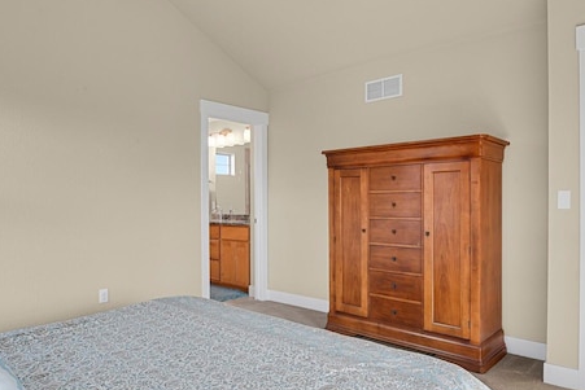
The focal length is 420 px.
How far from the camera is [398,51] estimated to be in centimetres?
389

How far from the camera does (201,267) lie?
4350mm

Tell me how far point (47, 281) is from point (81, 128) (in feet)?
4.08

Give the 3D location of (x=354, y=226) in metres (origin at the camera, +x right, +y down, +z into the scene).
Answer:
(0.54, 0.27, 3.61)

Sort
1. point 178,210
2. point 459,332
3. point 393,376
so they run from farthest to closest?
point 178,210
point 459,332
point 393,376

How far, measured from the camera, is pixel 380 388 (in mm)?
1300

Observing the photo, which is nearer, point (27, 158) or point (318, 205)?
point (27, 158)

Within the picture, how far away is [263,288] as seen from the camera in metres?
5.10

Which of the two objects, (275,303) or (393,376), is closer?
(393,376)

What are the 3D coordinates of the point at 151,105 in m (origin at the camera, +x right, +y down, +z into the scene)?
(-1.30, -0.83, 4.02)

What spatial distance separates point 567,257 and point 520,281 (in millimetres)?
623

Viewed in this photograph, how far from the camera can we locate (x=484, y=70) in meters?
3.40

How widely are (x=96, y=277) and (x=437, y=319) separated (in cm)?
278

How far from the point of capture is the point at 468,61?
137 inches

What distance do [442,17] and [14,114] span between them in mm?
3373

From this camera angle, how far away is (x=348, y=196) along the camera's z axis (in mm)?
3661

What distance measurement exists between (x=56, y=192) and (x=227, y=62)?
87.5 inches

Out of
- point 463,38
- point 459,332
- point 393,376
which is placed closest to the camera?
point 393,376

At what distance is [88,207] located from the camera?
11.8 ft

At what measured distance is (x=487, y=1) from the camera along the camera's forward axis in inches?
123

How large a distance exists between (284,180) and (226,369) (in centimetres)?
355

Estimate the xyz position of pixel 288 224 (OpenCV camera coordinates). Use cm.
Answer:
(-4, 35, 491)

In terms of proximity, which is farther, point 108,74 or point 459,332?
point 108,74
